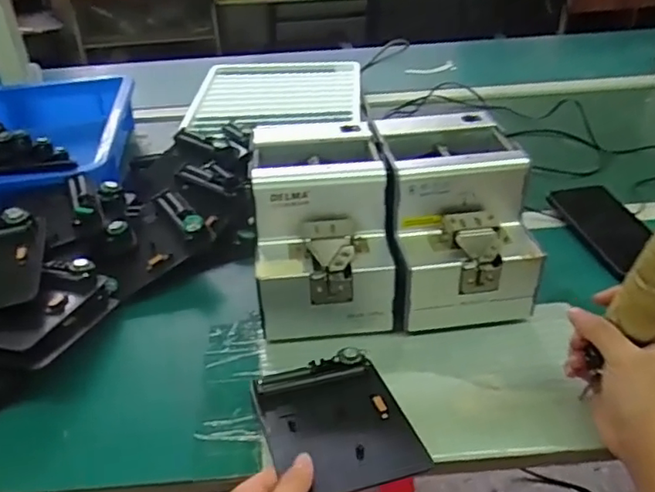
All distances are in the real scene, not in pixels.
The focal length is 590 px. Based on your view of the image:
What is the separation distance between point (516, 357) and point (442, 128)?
246mm

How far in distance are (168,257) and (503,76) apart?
1.201m

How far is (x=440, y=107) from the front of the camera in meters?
1.084

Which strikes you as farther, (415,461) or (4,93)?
(4,93)

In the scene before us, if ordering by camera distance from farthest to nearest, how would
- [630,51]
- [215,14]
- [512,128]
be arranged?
[215,14] → [630,51] → [512,128]

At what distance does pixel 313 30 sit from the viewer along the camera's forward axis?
2.455 m

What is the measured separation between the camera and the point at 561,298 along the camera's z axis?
1.940 feet

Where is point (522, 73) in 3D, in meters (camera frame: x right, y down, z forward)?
(0.495, -0.438, 1.510)

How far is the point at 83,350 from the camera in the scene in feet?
1.842

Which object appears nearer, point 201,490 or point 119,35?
point 201,490

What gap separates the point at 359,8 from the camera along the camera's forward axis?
7.437 ft

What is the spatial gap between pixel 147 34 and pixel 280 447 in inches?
93.62

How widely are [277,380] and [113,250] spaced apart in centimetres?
26.1

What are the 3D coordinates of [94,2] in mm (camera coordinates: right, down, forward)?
(-921, -960, 2317)

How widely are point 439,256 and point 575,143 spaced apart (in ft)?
1.602

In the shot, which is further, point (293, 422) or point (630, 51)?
point (630, 51)

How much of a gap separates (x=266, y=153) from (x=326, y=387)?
24.7 cm

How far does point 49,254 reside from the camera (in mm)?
622

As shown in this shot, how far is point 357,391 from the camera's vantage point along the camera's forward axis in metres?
0.498

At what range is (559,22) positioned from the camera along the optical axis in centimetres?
228.0

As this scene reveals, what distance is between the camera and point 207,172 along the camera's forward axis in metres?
0.740

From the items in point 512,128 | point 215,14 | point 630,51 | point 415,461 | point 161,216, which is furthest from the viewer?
point 215,14

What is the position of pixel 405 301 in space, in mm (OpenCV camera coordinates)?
(71, 50, 541)
